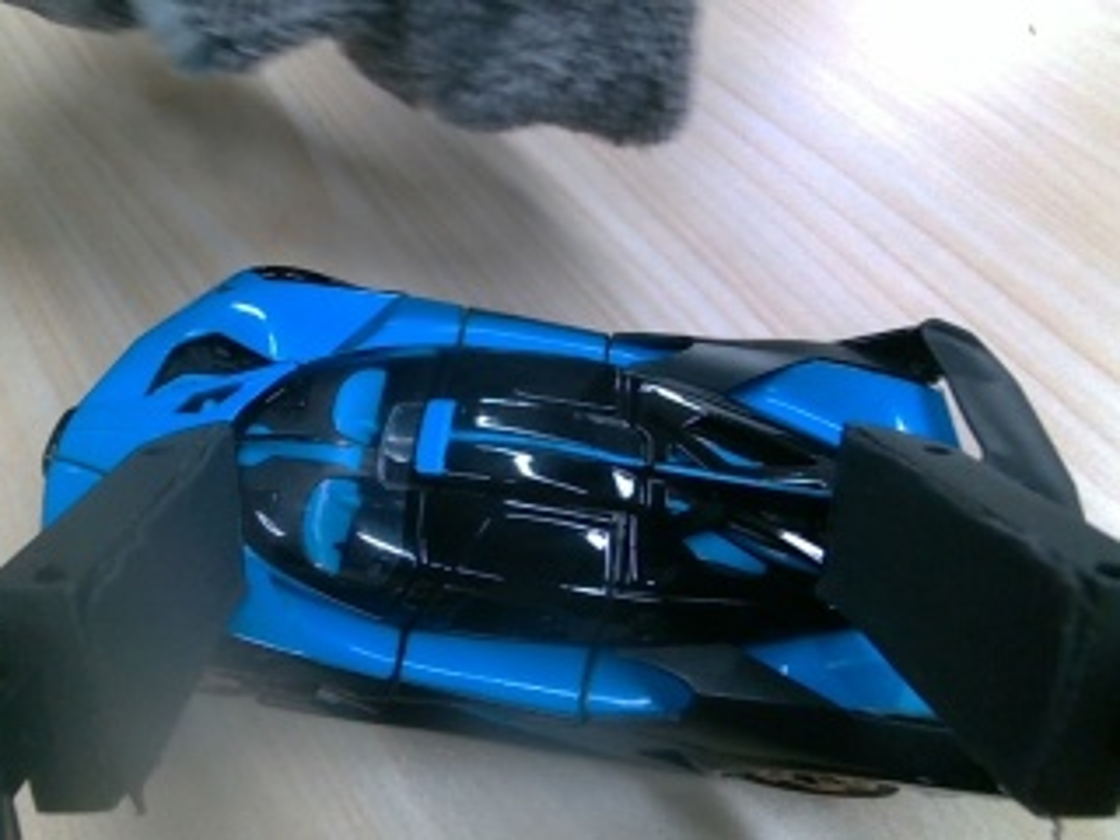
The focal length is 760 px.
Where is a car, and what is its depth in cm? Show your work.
Pixel: (533, 491)
Endpoints: (538, 739), (573, 327)
Apparent size = √((573 - 538)² + (739 - 327)²) = 413 px
True size ≈ 6.0 cm
Distance = focal length · true size / apparent size = 760 · 6.0 / 413 = 11.0 cm
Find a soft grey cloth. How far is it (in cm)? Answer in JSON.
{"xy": [575, 64], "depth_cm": 11.3}
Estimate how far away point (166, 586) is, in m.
0.071
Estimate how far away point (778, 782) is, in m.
0.108
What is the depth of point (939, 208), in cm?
18.1
